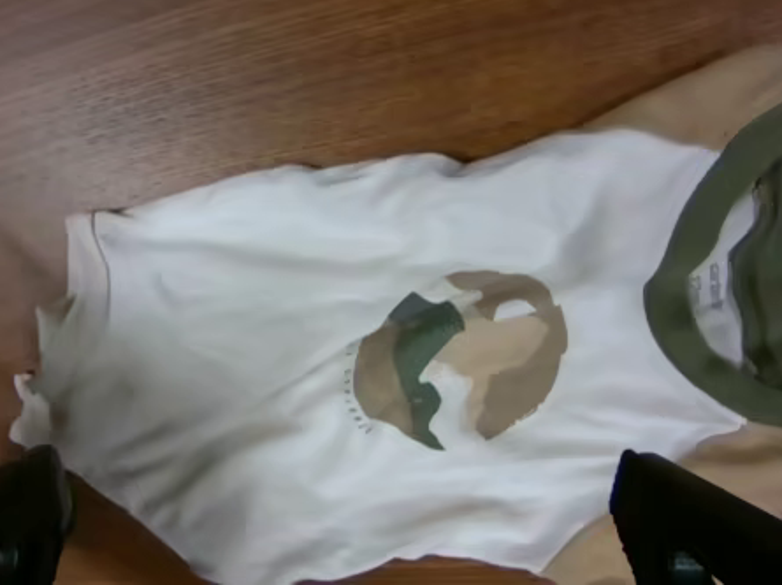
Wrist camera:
The horizontal direction the tan fabric at (774, 464) must move in the image to reach the white fabric at (236, 278) is left.
For the tan fabric at (774, 464) versus the white fabric at (236, 278) in the camera frame, the vertical direction is down.
